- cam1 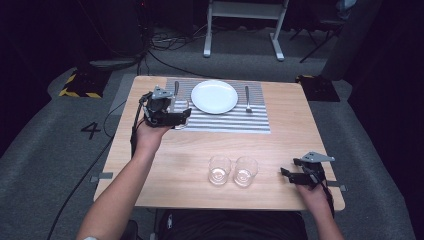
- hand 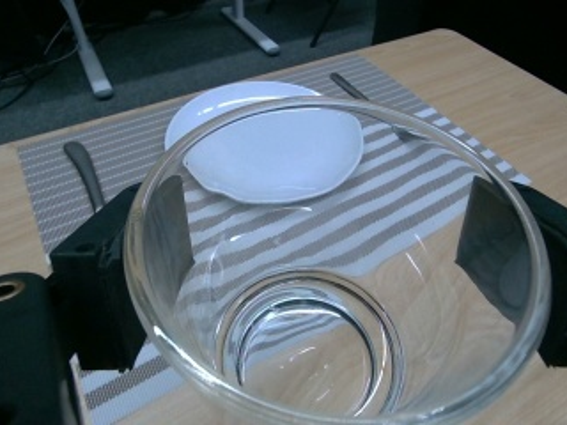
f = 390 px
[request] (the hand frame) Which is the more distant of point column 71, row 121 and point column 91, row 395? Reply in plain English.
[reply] Point column 71, row 121 sits farther back.
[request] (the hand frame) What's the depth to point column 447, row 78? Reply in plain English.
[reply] Close to 52.8 centimetres.
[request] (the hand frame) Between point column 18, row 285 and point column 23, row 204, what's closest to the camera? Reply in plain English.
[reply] Point column 18, row 285 is closer.
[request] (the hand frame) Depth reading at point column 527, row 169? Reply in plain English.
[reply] I'd estimate 41.2 centimetres.
